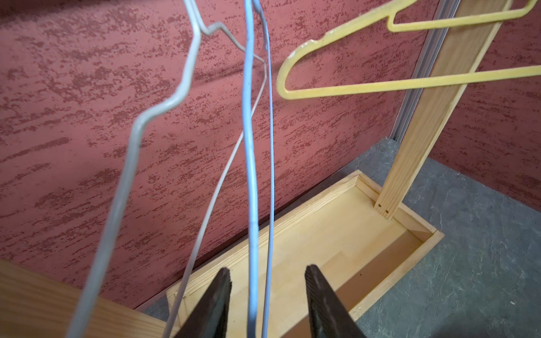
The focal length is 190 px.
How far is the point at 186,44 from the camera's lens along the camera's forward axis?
232mm

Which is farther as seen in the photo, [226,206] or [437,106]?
[226,206]

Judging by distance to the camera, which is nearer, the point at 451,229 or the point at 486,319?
the point at 486,319

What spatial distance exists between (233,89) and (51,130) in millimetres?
216

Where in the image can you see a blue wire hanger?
(247, 117)

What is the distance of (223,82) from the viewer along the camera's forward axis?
11.02 inches

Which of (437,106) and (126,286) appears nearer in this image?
(437,106)

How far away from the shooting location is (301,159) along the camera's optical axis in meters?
0.49

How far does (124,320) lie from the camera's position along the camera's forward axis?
20.7 centimetres

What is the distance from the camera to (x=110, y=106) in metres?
0.23

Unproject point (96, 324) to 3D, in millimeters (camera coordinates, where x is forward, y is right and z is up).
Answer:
(171, -155, -133)

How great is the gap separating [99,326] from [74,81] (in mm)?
227

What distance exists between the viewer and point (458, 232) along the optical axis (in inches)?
18.21

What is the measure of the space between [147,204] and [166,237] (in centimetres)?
9.6

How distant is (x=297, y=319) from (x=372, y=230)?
26.7 centimetres

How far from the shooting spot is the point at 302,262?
450 millimetres

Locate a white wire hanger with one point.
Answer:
(163, 105)

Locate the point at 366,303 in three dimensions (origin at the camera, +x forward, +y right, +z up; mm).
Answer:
(350, 181, -235)

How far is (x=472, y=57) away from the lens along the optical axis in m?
0.25
